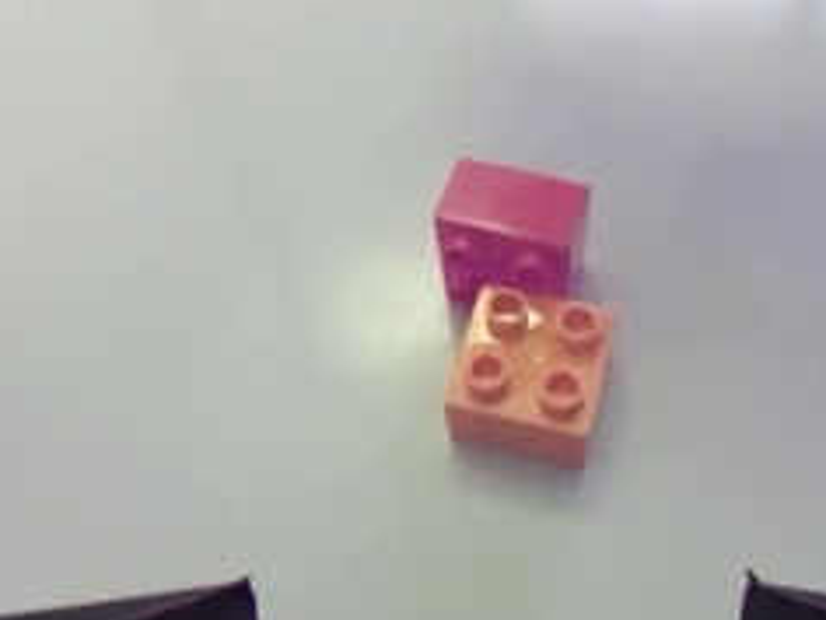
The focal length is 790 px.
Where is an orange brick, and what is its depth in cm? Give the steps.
Pixel: (523, 387)
Edges: (510, 449), (545, 299)
Span in pixels = sqrt((545 - 510)**2 + (449 - 299)**2) = 154 px
Physical span ~ 3.4 cm
Distance = focal length * physical span / span in pixels = 790 * 3.4 / 154 = 17.4 cm
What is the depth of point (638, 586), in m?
0.166
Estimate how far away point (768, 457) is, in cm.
17.8
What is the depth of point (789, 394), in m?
0.184
